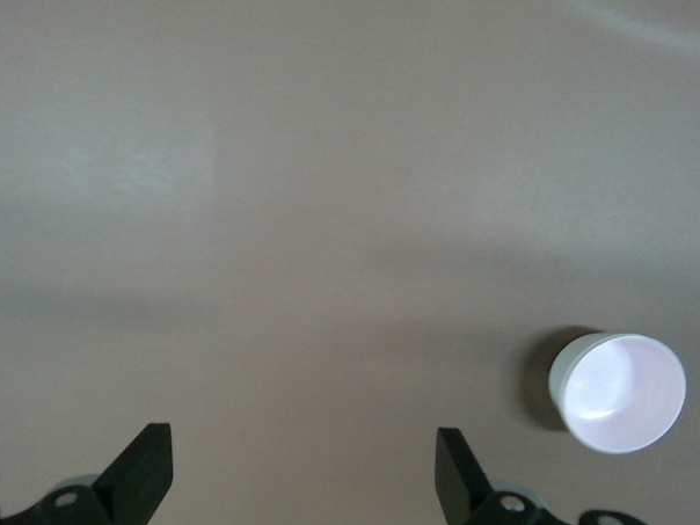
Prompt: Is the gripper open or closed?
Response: The gripper is open.

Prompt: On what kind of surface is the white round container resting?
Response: The white round container is resting on a plain, greyish-beige surface.

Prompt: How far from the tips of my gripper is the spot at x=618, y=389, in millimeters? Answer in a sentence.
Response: The distance from the fingertips to the spot at x=618, y=389 is 429 mm.

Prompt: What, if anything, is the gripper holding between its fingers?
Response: The gripper is not holding anything.

